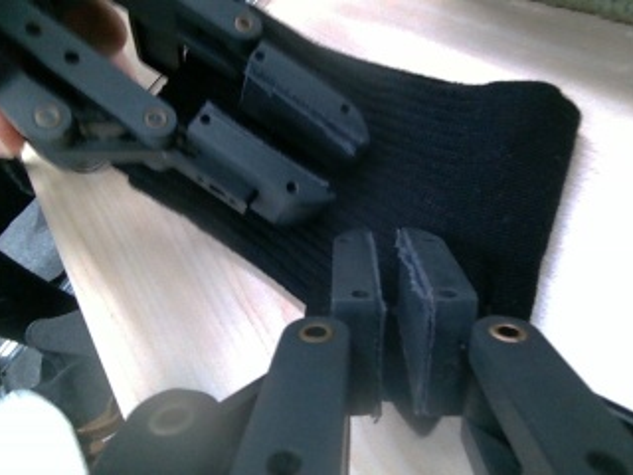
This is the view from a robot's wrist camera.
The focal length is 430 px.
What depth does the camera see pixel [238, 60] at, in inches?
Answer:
around 5.0 inches
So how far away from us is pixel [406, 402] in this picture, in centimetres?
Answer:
around 9.7 centimetres
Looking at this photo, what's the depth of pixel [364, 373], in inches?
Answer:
around 3.0 inches
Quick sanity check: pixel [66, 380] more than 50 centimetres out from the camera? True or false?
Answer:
false
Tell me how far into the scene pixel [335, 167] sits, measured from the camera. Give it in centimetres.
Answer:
around 12.7 centimetres
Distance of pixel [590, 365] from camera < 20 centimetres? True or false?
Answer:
true
